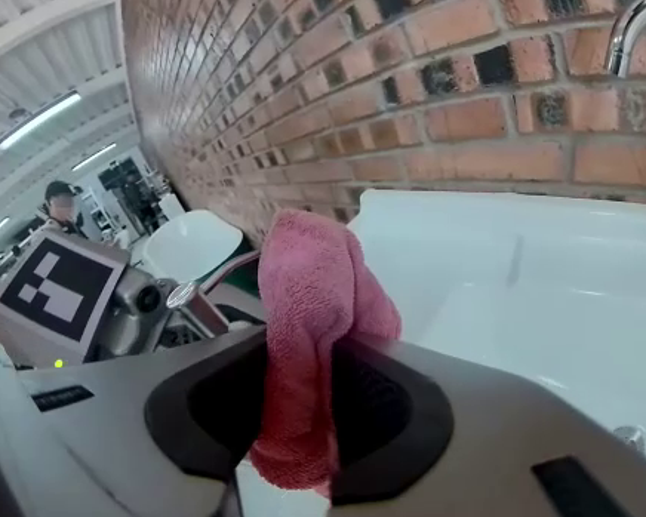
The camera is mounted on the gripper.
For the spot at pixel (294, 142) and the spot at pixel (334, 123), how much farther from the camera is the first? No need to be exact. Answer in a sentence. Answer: My estimate is 0.12 m.
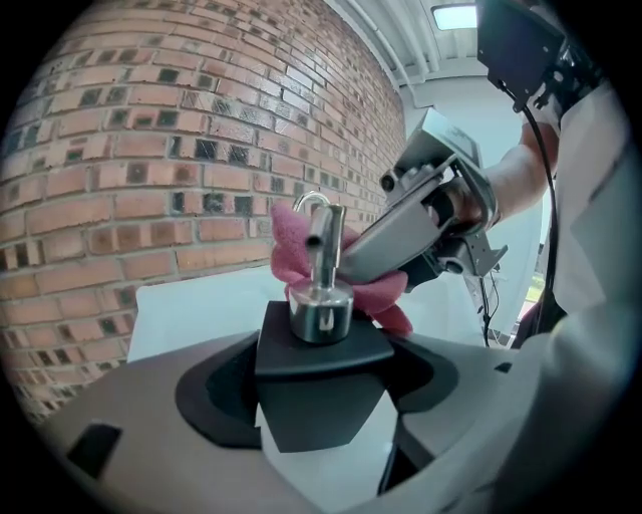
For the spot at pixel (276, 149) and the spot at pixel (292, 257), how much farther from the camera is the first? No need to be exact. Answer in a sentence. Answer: My estimate is 0.28 m.
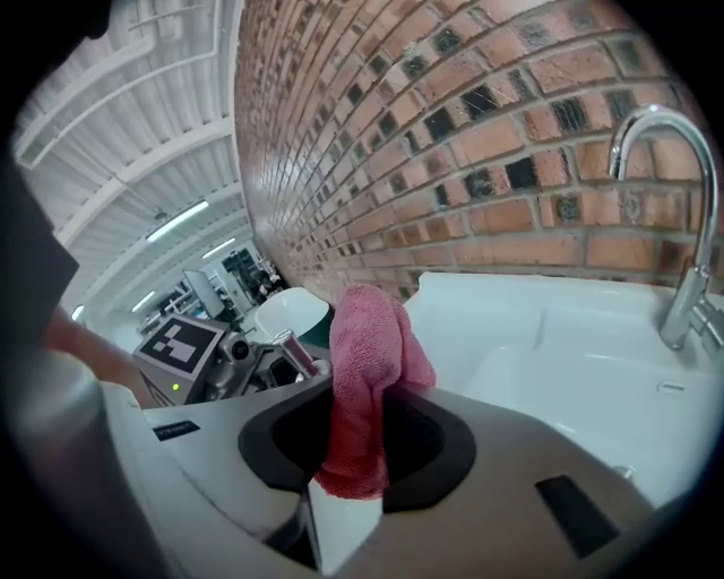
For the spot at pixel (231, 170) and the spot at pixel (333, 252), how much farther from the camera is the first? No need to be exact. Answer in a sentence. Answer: My estimate is 1.29 m.
